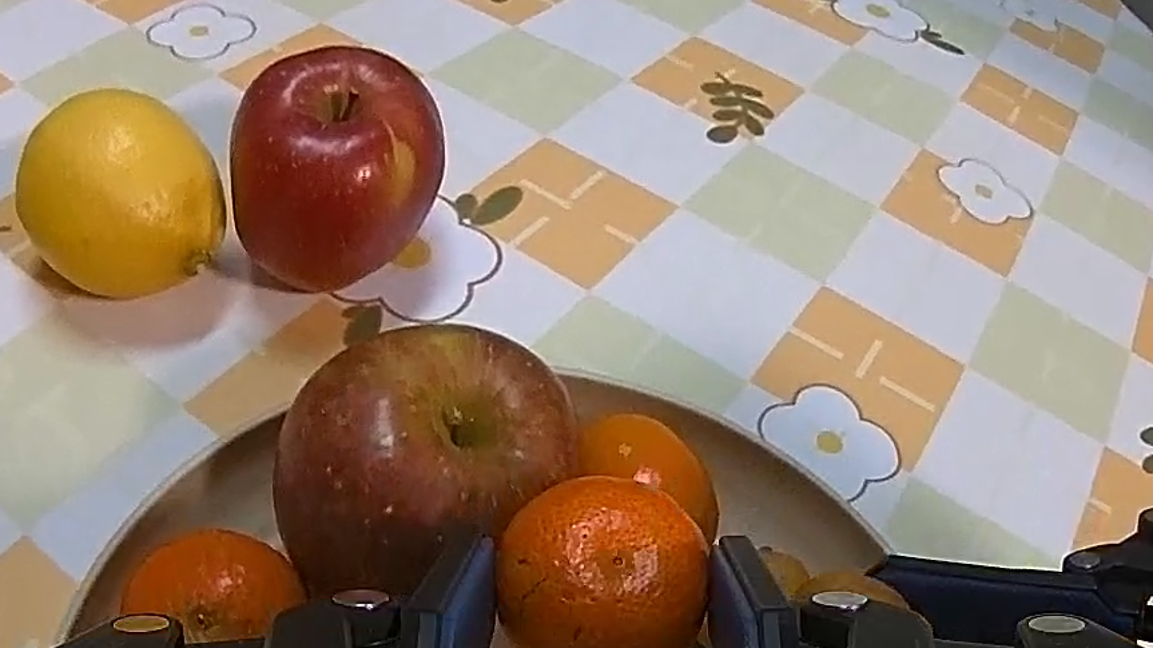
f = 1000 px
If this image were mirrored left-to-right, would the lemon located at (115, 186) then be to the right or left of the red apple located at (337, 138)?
right

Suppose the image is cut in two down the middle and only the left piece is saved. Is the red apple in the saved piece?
yes

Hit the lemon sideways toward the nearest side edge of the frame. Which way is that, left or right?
left

